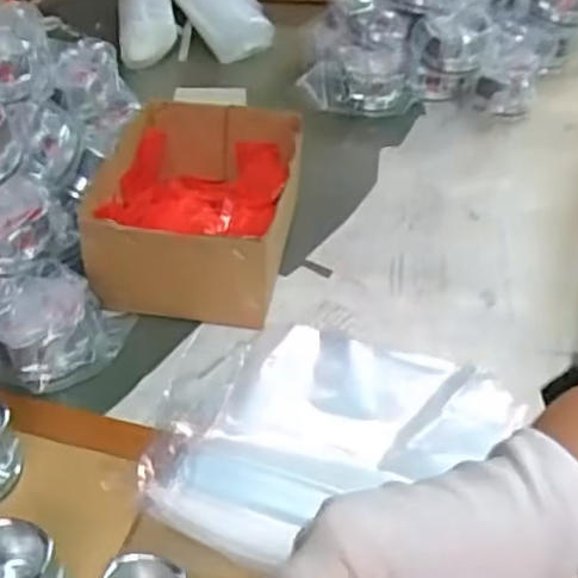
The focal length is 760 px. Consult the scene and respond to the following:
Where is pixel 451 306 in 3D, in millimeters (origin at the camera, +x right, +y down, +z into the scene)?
(136, 15, 645)

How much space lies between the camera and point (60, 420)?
52.8cm

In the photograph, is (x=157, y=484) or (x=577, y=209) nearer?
(x=157, y=484)

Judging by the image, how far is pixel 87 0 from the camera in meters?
1.131

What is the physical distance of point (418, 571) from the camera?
0.239 metres

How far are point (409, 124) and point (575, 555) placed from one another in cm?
69.4

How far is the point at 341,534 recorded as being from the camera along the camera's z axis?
250 millimetres

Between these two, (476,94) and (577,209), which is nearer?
(577,209)

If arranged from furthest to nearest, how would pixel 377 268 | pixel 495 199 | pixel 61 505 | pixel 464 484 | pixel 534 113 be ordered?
pixel 534 113 > pixel 495 199 > pixel 377 268 > pixel 61 505 > pixel 464 484

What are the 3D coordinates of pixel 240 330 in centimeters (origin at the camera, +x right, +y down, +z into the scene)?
(-3.9, 3.4, 61.3)

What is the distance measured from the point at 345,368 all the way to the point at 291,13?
2.347 ft

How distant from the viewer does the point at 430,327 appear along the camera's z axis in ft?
2.044

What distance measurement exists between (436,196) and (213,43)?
15.09 inches

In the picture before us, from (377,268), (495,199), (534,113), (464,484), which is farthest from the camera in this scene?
(534,113)

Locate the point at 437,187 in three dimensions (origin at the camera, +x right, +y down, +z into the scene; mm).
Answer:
(151, -102, 784)

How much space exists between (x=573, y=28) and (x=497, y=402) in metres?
0.590

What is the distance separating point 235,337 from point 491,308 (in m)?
0.219

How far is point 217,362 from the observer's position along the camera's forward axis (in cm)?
58.1

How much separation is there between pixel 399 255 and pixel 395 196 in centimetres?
9.2

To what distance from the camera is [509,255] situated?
695 millimetres

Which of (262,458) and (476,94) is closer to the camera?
(262,458)

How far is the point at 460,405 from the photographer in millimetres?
547

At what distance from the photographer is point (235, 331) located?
609 millimetres
